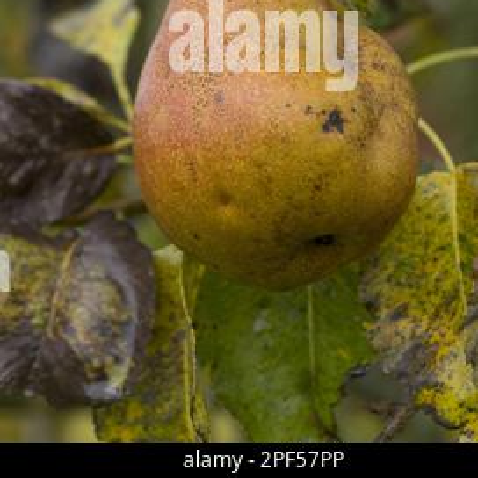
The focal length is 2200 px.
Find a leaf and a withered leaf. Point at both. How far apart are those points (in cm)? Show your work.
Leaf: at (433, 294), depth ≈ 51.1 cm
Withered leaf: at (162, 373), depth ≈ 52.7 cm
Offset across the image ≈ 6.7 cm
Depth offset = 52.7 − 51.1 = 1.6 cm
Total distance = √(offset across the image² + depth offset²) = √(6.7² + 1.6²) = 6.9 cm
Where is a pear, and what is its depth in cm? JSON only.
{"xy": [271, 127], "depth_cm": 46.3}
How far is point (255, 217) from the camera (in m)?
0.466
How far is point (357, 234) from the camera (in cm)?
47.4
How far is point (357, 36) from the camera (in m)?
0.486
